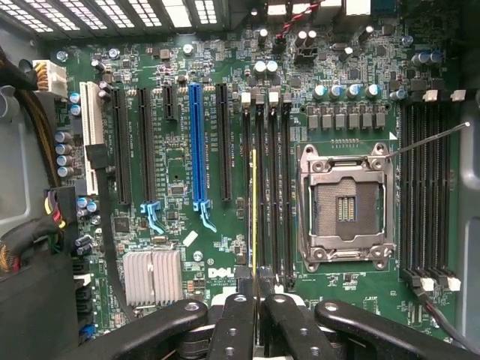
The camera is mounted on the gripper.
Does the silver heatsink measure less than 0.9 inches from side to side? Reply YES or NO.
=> NO
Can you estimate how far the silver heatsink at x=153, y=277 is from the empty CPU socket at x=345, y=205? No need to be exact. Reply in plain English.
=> Straight-line distance, the empty CPU socket to the silver heatsink: 6 inches.
